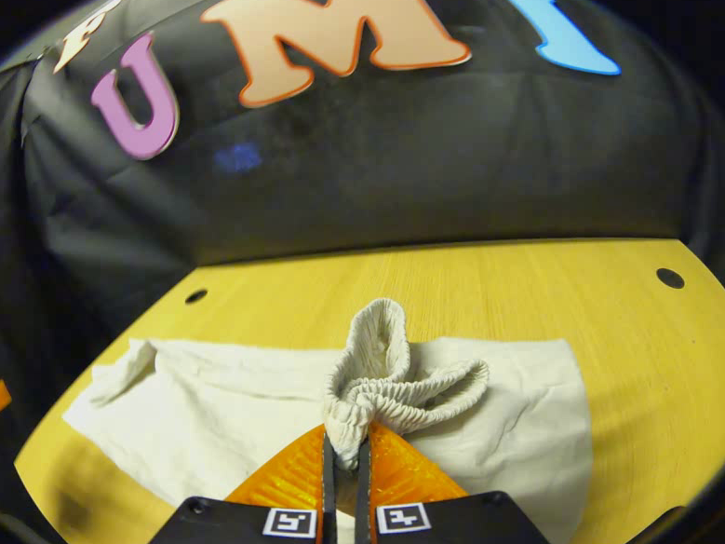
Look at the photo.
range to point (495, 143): 38 centimetres
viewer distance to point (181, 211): 57 centimetres
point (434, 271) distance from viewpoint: 44 centimetres
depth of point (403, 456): 10 centimetres
